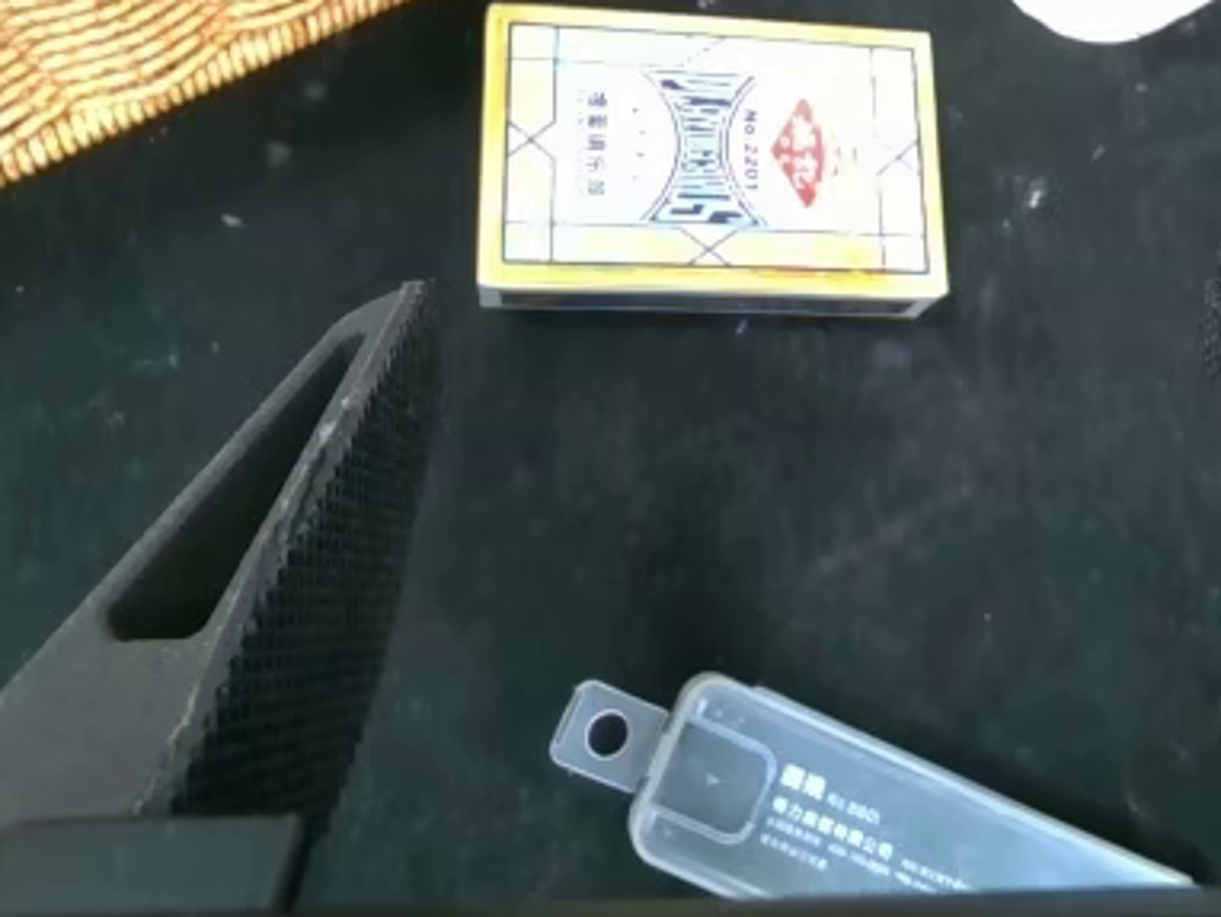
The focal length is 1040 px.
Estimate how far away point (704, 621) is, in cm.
20.9
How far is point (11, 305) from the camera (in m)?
0.202
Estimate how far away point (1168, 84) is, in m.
0.254
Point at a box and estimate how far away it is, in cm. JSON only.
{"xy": [711, 167], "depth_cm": 21.3}
